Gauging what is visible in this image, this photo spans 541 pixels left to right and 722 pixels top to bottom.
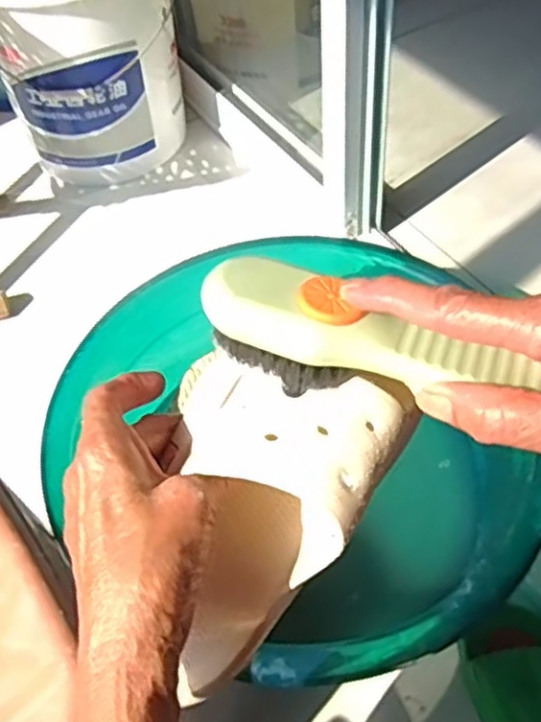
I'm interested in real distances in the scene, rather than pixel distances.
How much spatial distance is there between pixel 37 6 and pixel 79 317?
1.363 feet

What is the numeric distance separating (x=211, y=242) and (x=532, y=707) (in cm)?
69.1

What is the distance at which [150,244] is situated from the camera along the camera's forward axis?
109.6 centimetres

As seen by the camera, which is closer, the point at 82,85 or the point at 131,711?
the point at 131,711

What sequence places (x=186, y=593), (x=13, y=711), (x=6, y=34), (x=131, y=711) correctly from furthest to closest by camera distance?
(x=6, y=34) > (x=13, y=711) > (x=186, y=593) > (x=131, y=711)

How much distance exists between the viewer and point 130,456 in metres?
0.305

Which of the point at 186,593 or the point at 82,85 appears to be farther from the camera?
the point at 82,85

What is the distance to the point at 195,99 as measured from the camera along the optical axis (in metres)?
1.257

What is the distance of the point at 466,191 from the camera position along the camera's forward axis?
1.115m

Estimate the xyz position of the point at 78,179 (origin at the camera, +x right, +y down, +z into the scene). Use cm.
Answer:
(-31.3, -29.4, 118.7)

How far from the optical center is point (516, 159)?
1139mm

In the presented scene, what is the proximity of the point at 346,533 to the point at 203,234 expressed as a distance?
2.716 ft

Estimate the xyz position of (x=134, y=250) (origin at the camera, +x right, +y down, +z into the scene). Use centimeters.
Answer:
(-20.1, -16.4, 109.2)

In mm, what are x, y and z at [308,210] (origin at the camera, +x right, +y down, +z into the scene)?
(52, -208, 1022)

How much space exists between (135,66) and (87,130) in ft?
0.427

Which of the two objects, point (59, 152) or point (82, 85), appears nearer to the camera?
point (82, 85)

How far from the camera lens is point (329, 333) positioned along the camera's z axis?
0.291 m

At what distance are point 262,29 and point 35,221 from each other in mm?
474

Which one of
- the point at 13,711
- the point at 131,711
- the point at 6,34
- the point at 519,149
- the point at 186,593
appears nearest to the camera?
the point at 131,711

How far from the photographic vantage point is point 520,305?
257 millimetres

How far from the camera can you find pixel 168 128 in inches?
46.47

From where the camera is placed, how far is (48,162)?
1.187 m
